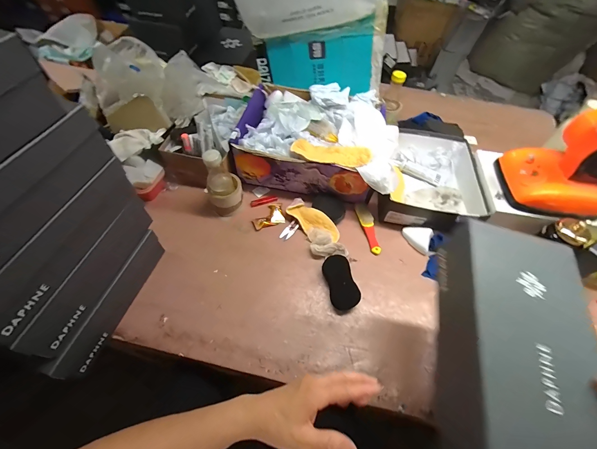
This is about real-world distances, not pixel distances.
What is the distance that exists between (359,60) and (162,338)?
87.0 centimetres

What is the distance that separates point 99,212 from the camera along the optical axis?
463 mm

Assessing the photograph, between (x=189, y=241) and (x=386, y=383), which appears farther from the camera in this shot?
(x=189, y=241)

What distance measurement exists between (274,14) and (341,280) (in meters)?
0.689

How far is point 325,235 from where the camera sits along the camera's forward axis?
700mm

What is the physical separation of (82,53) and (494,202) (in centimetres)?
229.2

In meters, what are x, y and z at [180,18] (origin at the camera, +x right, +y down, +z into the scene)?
(-0.406, -0.712, 0.945)

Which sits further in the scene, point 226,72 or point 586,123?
point 226,72

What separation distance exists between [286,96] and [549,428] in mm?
903

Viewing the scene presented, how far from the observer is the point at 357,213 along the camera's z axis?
0.765m

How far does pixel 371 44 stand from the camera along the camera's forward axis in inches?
29.39

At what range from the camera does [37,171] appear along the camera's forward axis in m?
0.342

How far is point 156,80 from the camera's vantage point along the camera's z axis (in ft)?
2.428

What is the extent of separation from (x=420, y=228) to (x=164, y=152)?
721 millimetres

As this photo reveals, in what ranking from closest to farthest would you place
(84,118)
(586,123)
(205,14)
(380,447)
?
1. (84,118)
2. (586,123)
3. (380,447)
4. (205,14)

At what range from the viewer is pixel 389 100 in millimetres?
926

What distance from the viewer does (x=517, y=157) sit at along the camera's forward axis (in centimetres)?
69.6

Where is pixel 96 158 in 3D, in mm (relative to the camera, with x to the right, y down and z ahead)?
(-315, -103, 427)

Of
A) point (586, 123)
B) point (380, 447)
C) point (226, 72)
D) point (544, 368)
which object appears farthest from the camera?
point (226, 72)

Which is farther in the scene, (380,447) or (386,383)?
(380,447)

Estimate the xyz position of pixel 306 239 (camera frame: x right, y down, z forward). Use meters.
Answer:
(0.021, 0.038, 0.717)

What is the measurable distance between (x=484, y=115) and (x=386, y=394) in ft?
3.562

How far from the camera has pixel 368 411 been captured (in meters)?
0.806
